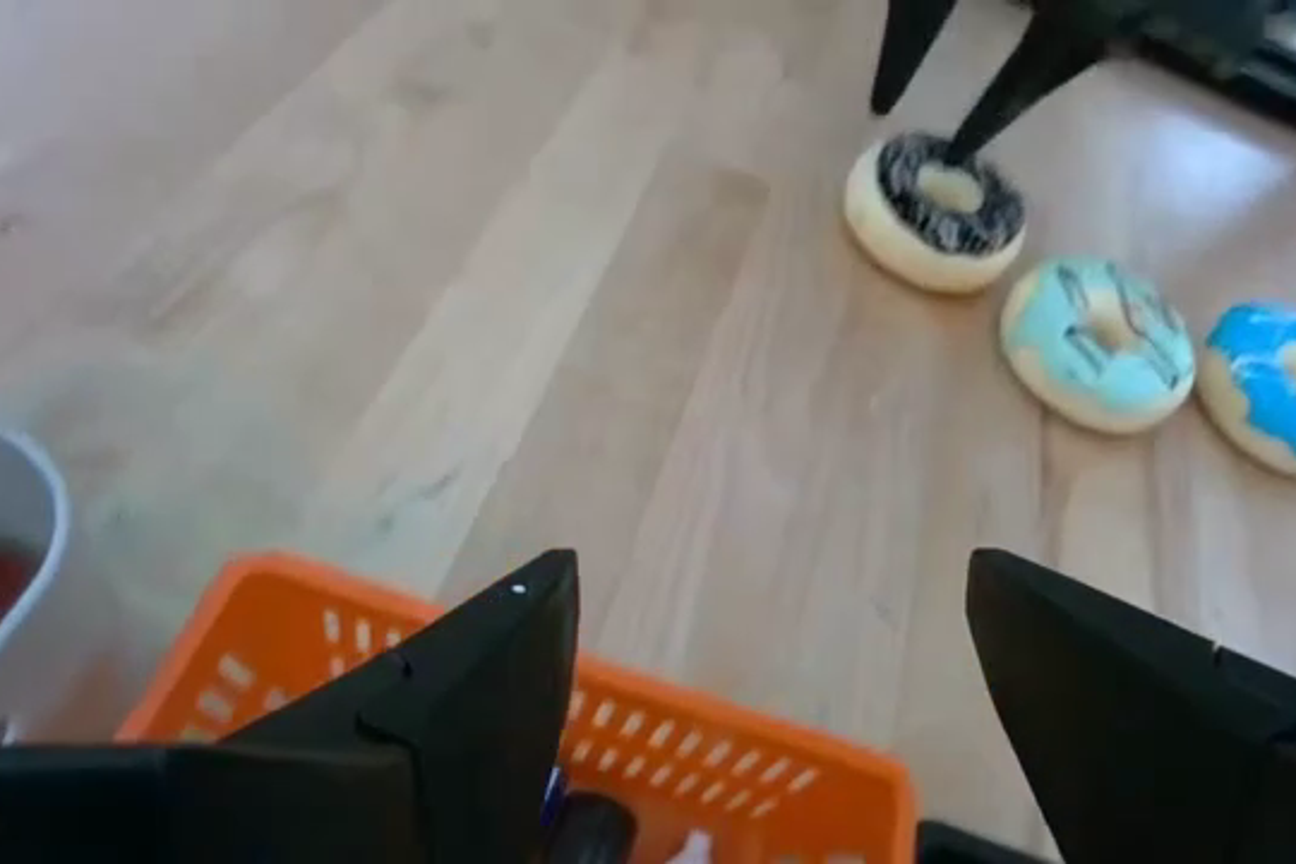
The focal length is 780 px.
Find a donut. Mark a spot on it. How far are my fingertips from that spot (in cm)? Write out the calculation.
Where the fingertips would meet: pixel (772, 576), depth ~ 11.0 cm
Donut: pixel (1095, 339), depth ~ 31.1 cm
Ahead = object depth - fingertip depth = 31.1 - 11.0 = 20.1 cm
Right of the fingertips ~ 14.9 cm
Down from the fingertips ~ -5.9 cm
Distance = sqrt(ahead**2 + right**2 + down**2) = sqrt(20.1**2 + 14.9**2 + (-5.9)**2) = 25.7 cm
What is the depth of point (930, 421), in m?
0.303
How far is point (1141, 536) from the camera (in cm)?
30.3
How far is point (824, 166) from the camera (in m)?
0.368
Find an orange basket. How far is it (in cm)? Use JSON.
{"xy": [723, 771], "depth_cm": 18.8}
